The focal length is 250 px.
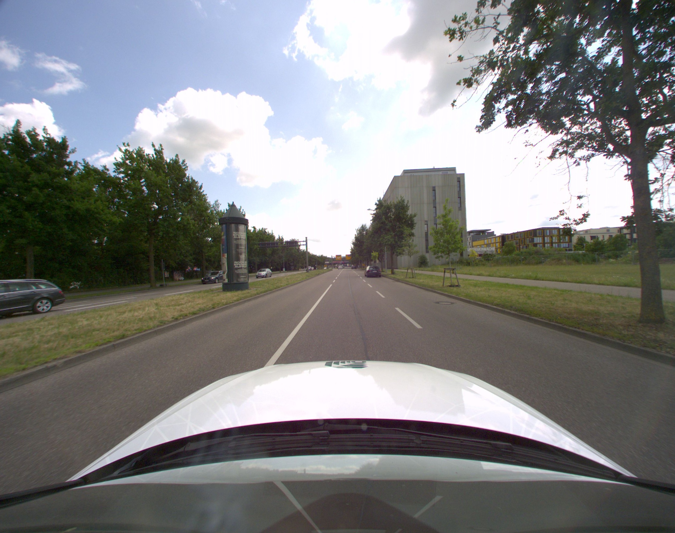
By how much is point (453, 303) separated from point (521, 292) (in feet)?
14.9

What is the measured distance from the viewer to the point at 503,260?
52.4 meters

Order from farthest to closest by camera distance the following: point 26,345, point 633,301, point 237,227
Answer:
point 237,227, point 633,301, point 26,345

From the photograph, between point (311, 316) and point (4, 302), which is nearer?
point (311, 316)

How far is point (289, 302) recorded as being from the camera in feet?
35.2

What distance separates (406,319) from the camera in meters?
6.91

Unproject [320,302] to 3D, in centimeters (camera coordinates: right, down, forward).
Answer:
(-88, 153, 1048)

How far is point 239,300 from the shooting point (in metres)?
10.3

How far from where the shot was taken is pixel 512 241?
6196cm

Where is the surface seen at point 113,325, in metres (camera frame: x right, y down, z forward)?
(-5.17, 1.35, 5.71)

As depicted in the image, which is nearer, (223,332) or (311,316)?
(223,332)

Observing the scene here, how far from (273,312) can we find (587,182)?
10.5 metres

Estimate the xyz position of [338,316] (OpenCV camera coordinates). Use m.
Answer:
(-0.11, 1.51, 7.53)

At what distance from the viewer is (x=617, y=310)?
274 inches

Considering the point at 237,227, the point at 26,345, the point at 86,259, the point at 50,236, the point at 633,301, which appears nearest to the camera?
the point at 26,345

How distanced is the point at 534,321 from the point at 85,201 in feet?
84.4

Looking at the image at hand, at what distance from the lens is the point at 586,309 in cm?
700

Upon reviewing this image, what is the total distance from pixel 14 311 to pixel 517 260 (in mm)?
62730

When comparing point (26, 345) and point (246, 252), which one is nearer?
point (26, 345)

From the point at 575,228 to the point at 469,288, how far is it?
6.49 meters

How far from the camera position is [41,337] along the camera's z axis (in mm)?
4937

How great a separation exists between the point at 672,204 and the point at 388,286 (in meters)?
13.1

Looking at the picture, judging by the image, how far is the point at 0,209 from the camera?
13532 millimetres
